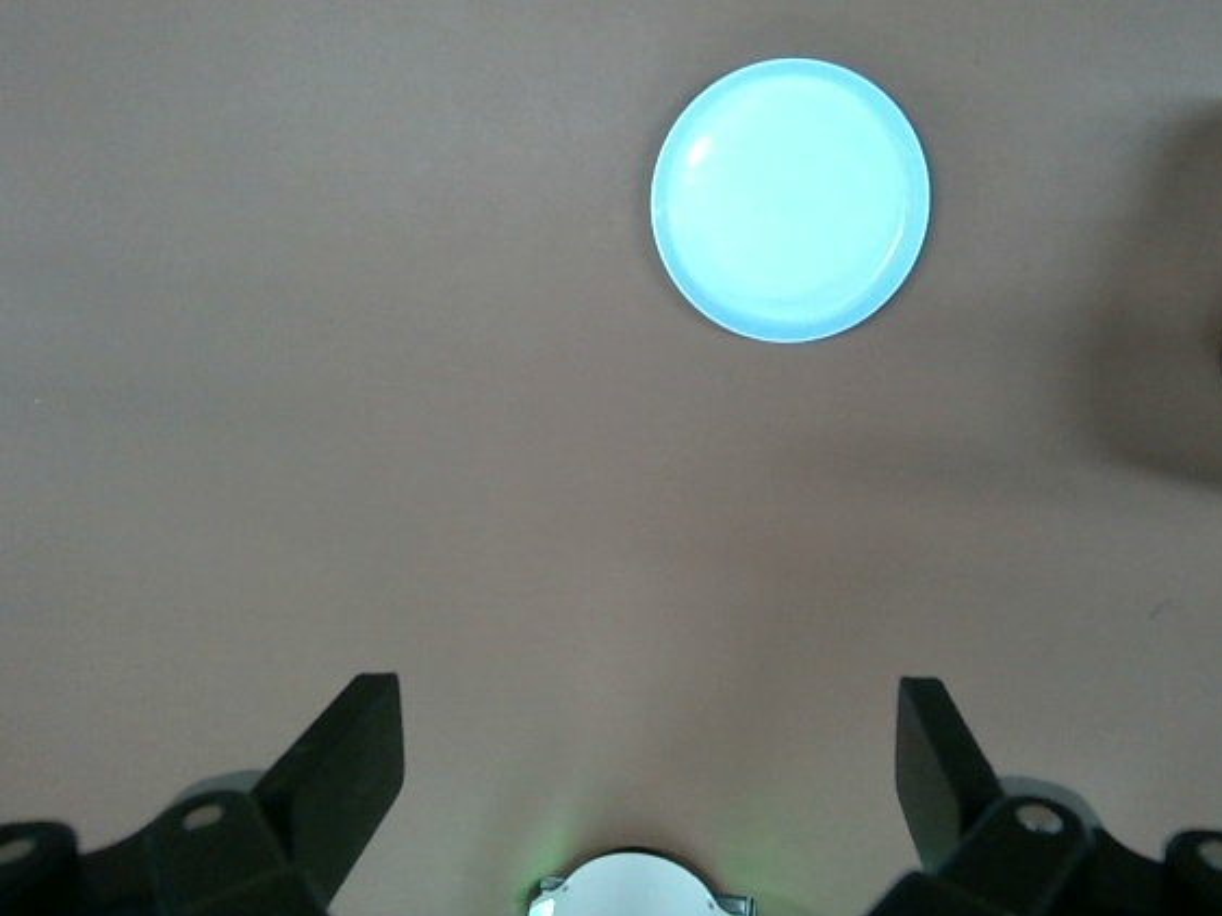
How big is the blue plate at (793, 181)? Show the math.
Actual size ≈ 18.6 cm
Edges: (791, 59), (791, 341)
Size in pixels = 341 - 59 = 282 px
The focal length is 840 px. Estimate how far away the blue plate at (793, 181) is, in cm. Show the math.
Depth = focal length · actual size / size in pixels = 840 · 18.6 / 282 = 55.4 cm
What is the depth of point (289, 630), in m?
0.692
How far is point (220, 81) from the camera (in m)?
0.588
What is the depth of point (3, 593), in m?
0.702
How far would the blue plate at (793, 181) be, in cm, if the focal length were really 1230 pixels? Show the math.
Depth = focal length · actual size / size in pixels = 1230 · 18.6 / 282 = 81.1 cm
